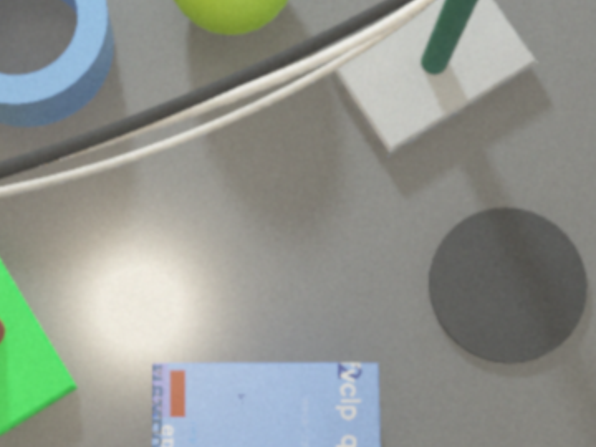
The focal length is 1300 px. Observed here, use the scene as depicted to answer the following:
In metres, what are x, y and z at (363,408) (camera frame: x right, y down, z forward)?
(0.037, 0.104, 0.731)

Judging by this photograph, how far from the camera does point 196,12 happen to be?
0.814 meters

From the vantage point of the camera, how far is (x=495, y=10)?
86.0 cm

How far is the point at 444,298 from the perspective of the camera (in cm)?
82.6

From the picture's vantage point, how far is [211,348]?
81.5cm

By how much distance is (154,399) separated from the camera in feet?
2.381

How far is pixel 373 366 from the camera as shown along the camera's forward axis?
73.6cm

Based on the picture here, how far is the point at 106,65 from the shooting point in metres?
0.841

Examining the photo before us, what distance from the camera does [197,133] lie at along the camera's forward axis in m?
0.676
